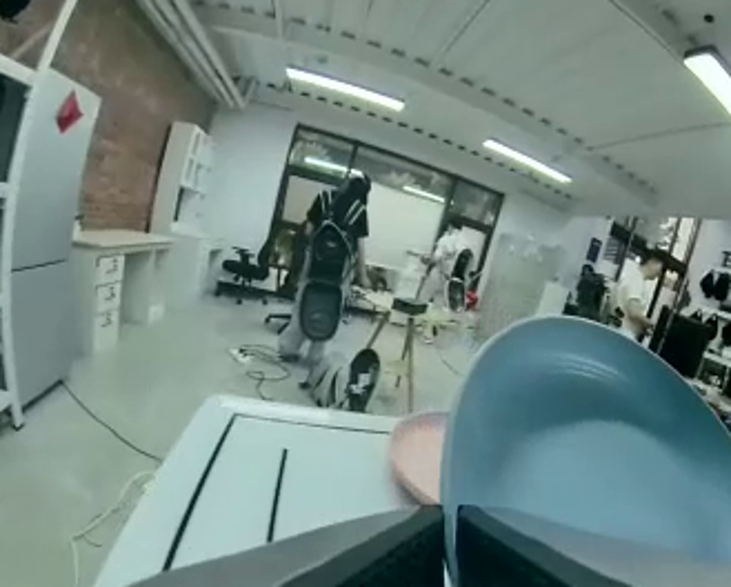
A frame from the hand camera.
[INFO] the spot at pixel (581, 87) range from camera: 2307 millimetres.
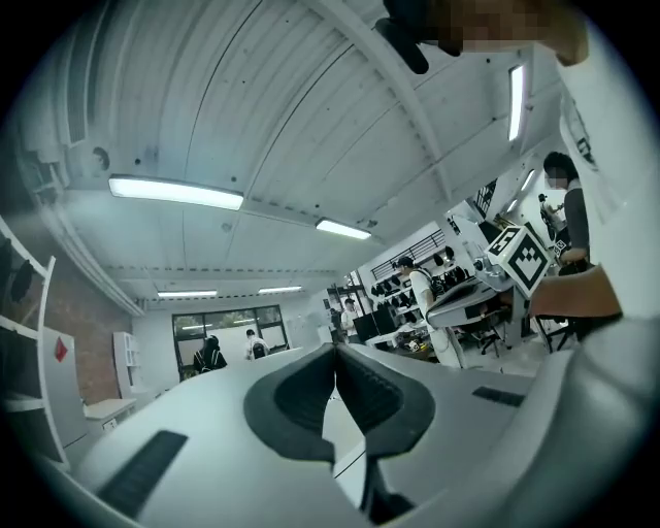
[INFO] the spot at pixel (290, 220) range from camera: 1996 millimetres.
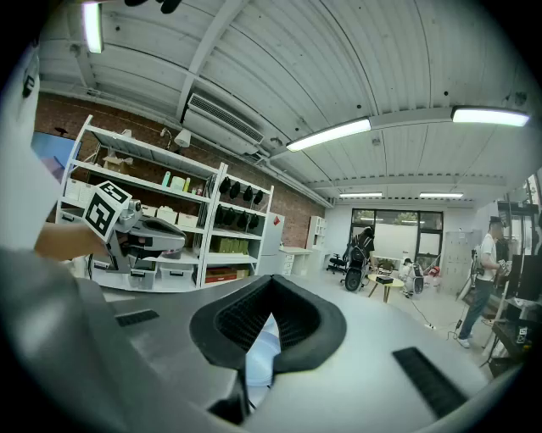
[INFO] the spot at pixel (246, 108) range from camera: 1437 millimetres.
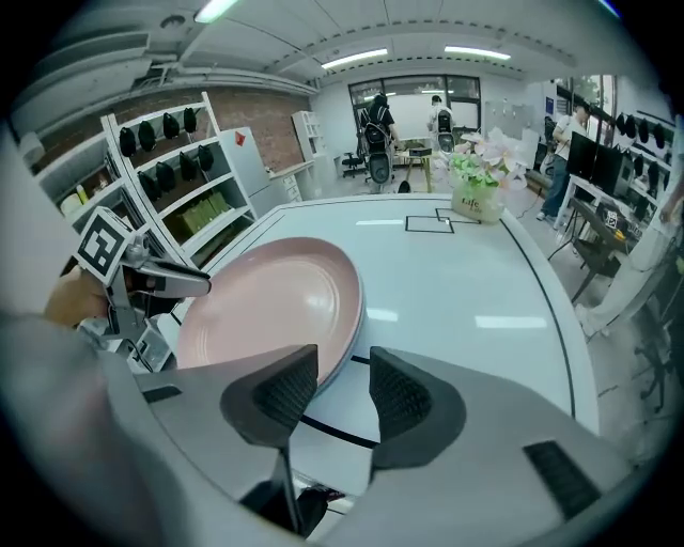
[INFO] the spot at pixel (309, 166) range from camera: 2994 millimetres.
